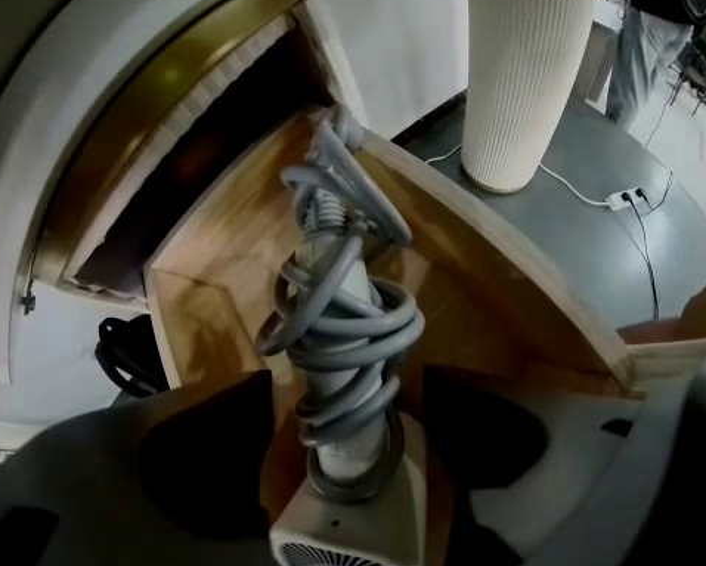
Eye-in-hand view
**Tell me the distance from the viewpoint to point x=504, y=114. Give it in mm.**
~360mm

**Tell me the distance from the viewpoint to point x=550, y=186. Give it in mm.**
~534mm

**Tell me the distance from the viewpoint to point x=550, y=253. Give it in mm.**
~498mm

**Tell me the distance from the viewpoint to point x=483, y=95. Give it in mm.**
~354mm

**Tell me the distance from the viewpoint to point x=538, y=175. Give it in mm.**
~549mm

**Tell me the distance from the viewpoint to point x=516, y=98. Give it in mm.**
~311mm

